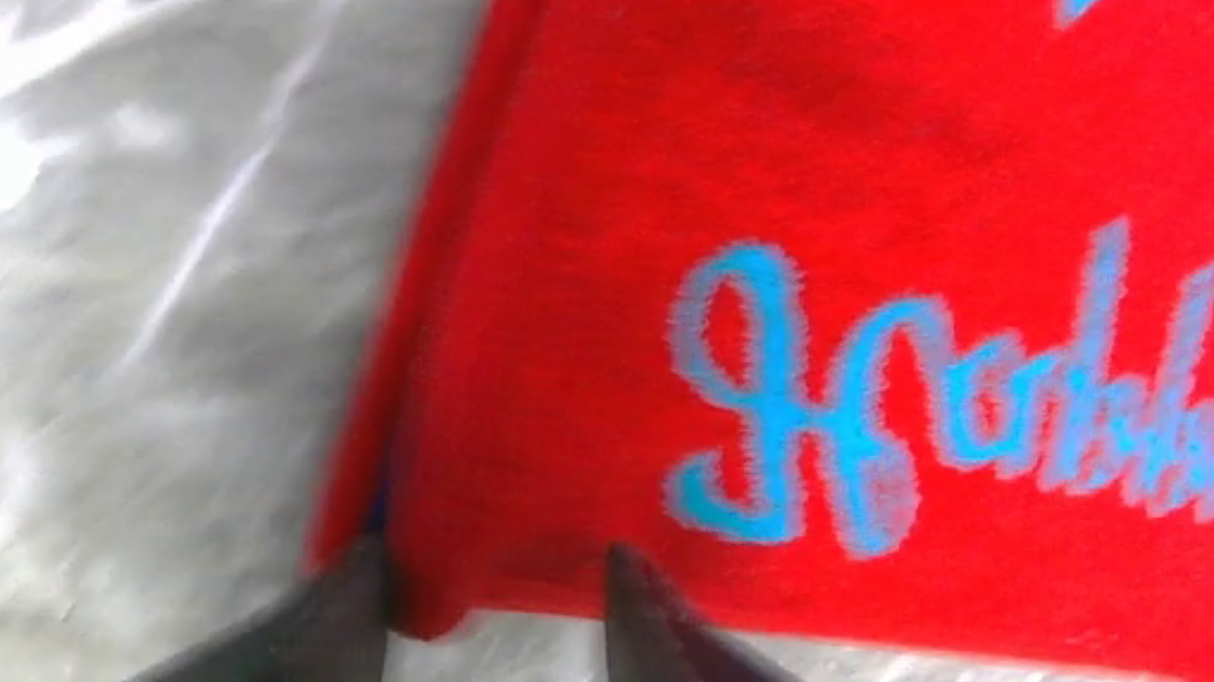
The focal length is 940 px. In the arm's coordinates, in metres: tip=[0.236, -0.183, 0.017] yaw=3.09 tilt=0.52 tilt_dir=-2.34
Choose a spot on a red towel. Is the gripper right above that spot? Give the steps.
Red towel: pixel (852, 273)
Going straight down, the gripper lands at: (487, 543)
Gap right in the image ≈ 0.058 m
Gap up in the image ≈ 0.041 m
Image right, in the arm's axes = (cos(yaw), sin(yaw)) = (cos(3.09), sin(3.09)) = (-0.999, 0.052)
Image up, in the arm's axes = (-sin(yaw), cos(yaw)) = (-0.052, -0.999)
Move = gap right × image right + gap up × image up = 0.058 × (-0.999, 0.052) + 0.041 × (-0.052, -0.999) = (-0.060, -0.038) m
New position = tip + move = (0.236, -0.183) + (-0.060, -0.038) = (0.176, -0.221) m
Length of the move = √((-0.060)² + (-0.038)²) = 0.071 m
Lined up (within 0.02 m)? 0.071 ≥ 0.02, so no
